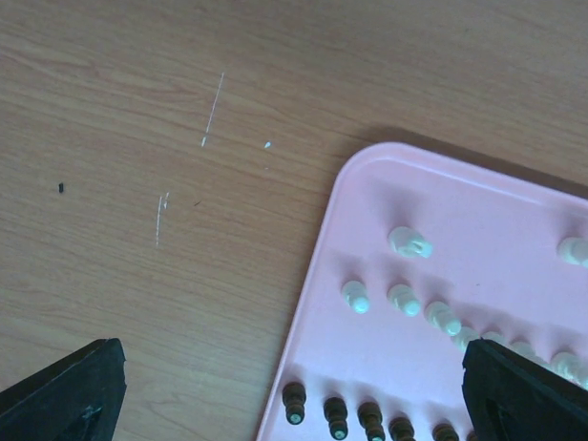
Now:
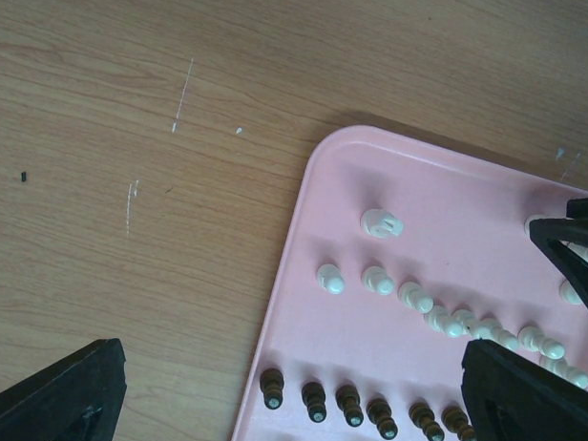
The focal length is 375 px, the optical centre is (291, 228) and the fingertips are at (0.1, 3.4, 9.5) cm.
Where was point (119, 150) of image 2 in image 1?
[151, 163]
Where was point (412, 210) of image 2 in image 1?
[443, 229]
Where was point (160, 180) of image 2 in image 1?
[189, 194]
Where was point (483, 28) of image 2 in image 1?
[525, 39]
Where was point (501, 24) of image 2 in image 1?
[545, 34]
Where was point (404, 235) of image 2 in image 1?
[434, 255]
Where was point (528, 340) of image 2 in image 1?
[562, 367]
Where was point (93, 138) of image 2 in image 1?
[126, 152]
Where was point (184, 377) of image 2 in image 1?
[209, 386]
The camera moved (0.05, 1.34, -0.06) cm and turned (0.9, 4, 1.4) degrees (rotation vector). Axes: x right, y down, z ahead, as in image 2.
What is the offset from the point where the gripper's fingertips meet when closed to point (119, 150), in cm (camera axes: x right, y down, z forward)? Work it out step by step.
In image 1: (151, 163)
Lens distortion: small
Corrected for the turn = (151, 163) rotated by (-0.9, -4, -1.4) degrees = (119, 171)
Parallax in y = 171 - 150 = 21 px
Pixels from centre = 171 - 228 = -57 px
Depth = (focal length * move down - pixels from centre * move ahead) / parallax = (375 * 1.34 - (-57) * (-0.06)) / 21 = (502.5 - 3.42) / 21 = 499.08 / 21 = 23.8 cm
Right of the camera = (x - centre x) * depth / focal length = (119 - 291) * 23.8 / 375 = -10.9 cm
Down from the camera = (y - centre y) * depth / focal length = (150 - 228) * 23.8 / 375 = -5.0 cm
Offset = (right, down, depth) - fingertips = (-10.9, -5.0, 23.8) - (0.1, 3.4, 9.5) = (-11.0, -8.4, 14.3) cm
Would closing now pinch that exact spot? no
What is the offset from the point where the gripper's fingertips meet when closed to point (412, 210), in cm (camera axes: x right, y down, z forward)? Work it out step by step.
In image 1: (443, 229)
Lens distortion: small
Corrected for the turn = (443, 229) rotated by (-0.9, -4, -1.4) degrees = (413, 231)
Parallax in y = 231 - 210 = 21 px
Pixels from centre = 231 - 228 = 3 px
Depth = (focal length * move down - pixels from centre * move ahead) / parallax = (375 * 1.34 - 3 * (-0.06)) / 21 = (502.5 - (-0.18)) / 21 = 502.68 / 21 = 23.9 cm
Right of the camera = (x - centre x) * depth / focal length = (412 - 291) * 23.9 / 375 = 7.7 cm
Down from the camera = (y - centre y) * depth / focal length = (210 - 228) * 23.9 / 375 = -1.1 cm
Offset = (right, down, depth) - fingertips = (7.7, -1.1, 23.9) - (0.1, 3.4, 9.5) = (7.6, -4.5, 14.4) cm
Would closing now pinch that exact spot? no
